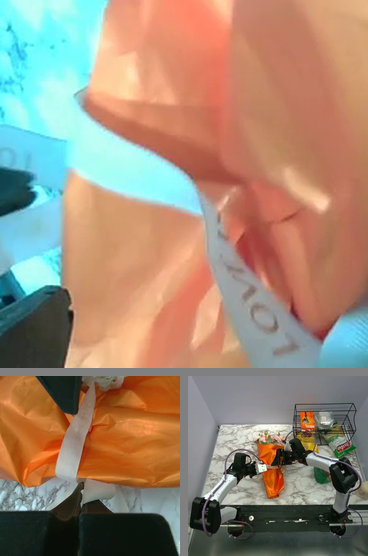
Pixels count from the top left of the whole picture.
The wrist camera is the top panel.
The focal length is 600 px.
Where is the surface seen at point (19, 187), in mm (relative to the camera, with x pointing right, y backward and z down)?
(-55, -213, 2)

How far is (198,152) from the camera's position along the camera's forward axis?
0.180 meters

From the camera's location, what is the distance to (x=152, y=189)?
0.186 m

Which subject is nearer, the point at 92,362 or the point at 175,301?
the point at 175,301

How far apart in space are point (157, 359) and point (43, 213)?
67 millimetres

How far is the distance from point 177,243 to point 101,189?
0.104 ft

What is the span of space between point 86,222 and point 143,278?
2.9cm

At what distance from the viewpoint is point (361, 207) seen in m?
0.110

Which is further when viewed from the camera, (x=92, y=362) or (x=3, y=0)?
(x=3, y=0)

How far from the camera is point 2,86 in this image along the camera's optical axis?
17.37 inches

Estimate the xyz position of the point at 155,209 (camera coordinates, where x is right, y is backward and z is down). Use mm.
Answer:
(-9, -209, 9)

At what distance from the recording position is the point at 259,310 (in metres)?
0.137

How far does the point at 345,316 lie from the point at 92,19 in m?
0.268

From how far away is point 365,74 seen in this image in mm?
103

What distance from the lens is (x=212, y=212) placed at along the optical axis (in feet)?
0.519

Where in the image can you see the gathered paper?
[278, 78]

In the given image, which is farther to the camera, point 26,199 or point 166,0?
point 26,199

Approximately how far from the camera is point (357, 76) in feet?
0.340
